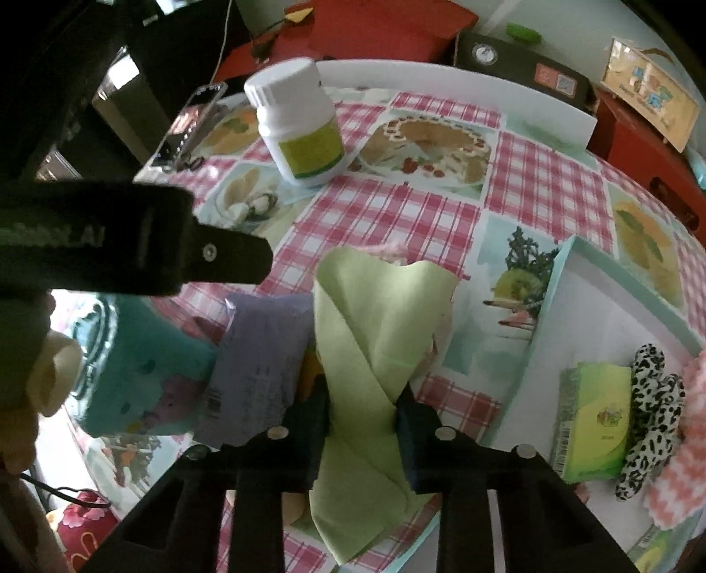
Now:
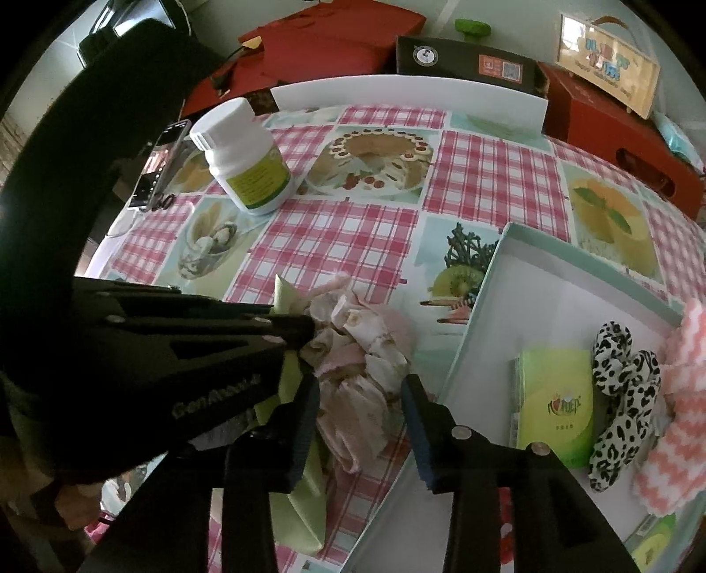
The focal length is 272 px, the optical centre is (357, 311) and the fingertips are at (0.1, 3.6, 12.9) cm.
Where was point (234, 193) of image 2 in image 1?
[284, 158]
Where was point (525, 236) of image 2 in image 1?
[583, 251]
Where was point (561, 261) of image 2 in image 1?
[611, 280]
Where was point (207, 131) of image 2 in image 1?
[268, 85]
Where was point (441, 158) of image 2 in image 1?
[499, 158]
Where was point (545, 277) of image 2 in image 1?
[596, 293]
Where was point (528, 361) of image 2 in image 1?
[586, 372]
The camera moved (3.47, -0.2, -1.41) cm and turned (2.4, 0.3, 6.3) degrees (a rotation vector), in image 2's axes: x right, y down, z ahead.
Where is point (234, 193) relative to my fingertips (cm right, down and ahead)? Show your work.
In image 1: (284, 158)
Lens distortion: too large to triangulate
Estimated depth ~ 19.6 cm
Right of the camera ~ -10.3 cm
Down from the camera ~ -9.9 cm
Offset = (right, down, depth) - fingertips = (-10.3, -9.9, 19.6) - (0.1, 3.6, 12.9) = (-10.4, -13.5, 6.7) cm
Between the fingers? no
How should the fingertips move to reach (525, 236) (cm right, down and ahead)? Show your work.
In image 1: (583, 251)
Lens distortion: too large to triangulate
Estimated depth ~ 14.1 cm
Right of the camera ~ 10.4 cm
Down from the camera ~ -4.6 cm
Offset = (right, down, depth) - fingertips = (10.4, -4.6, 14.1) - (0.1, 3.6, 12.9) = (10.3, -8.2, 1.2) cm
Between the fingers? no
